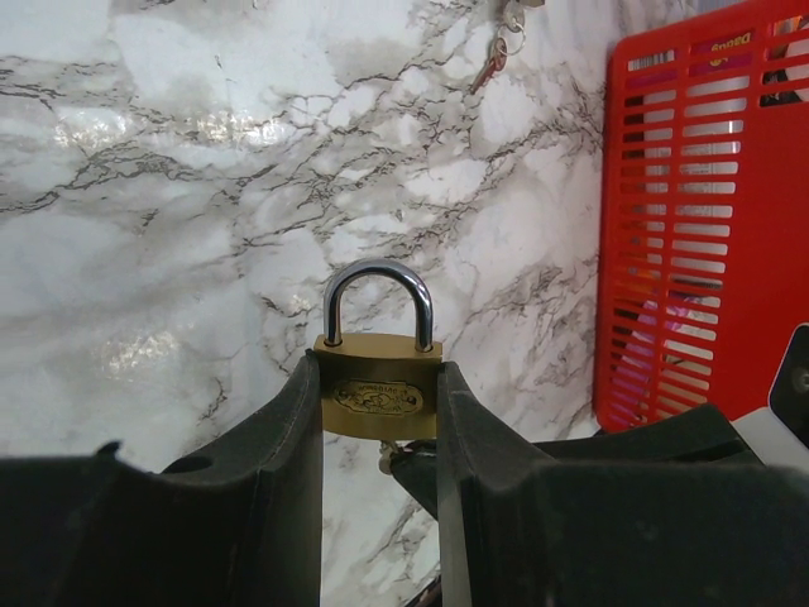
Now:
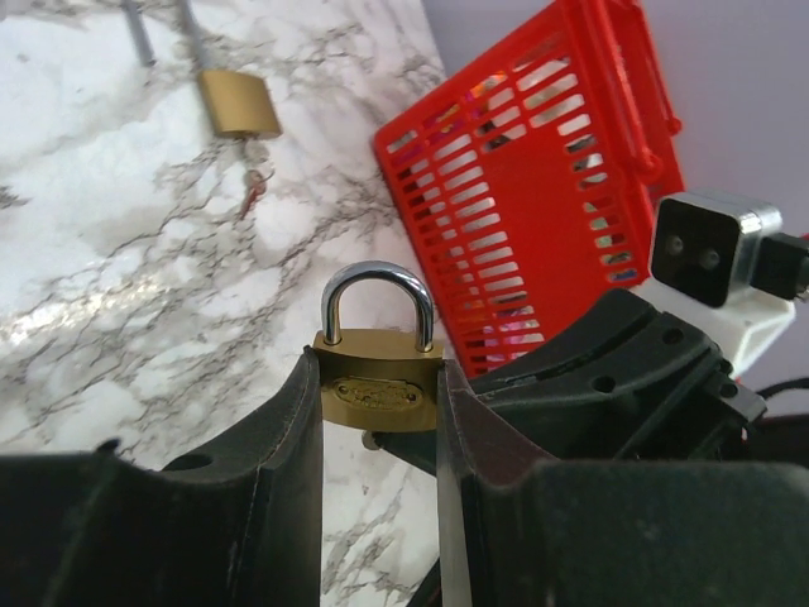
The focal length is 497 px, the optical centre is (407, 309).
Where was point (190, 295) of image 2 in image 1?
[403, 162]
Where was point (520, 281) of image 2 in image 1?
[721, 268]
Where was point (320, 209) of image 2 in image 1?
[541, 110]
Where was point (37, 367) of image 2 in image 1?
[252, 190]
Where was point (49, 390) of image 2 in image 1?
[256, 220]
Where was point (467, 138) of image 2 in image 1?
[743, 81]
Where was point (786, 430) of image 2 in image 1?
out of view
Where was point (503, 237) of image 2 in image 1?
[727, 213]
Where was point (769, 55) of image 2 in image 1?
out of view
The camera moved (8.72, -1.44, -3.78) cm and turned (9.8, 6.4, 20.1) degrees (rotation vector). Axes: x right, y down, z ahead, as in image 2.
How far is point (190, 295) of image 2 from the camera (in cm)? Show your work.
In image 1: (403, 162)
Lens distortion: small
Without the rotation = (403, 162) rotated by (-9.8, -6.4, -20.1) degrees = (314, 268)
Parallax in x = 314 - 190 = 124 px
Pixels from centre = 314 - 407 = -93 px
Depth = (focal length * move right - pixels from centre * move ahead) / parallax = (497 * 8.72 - (-93) * (-3.78)) / 124 = (4333.84 - 351.54) / 124 = 3982.3 / 124 = 32.1 cm
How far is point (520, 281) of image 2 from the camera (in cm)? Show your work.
In image 1: (721, 268)
Lens distortion: small
Without the rotation = (721, 268) rotated by (-9.8, -6.4, -20.1) degrees = (629, 263)
Parallax in x = 629 - 520 = 109 px
Pixels from centre = 629 - 407 = 222 px
Depth = (focal length * move right - pixels from centre * move ahead) / parallax = (497 * 8.72 - 222 * (-3.78)) / 109 = (4333.84 - (-839.16)) / 109 = 5173 / 109 = 47.5 cm
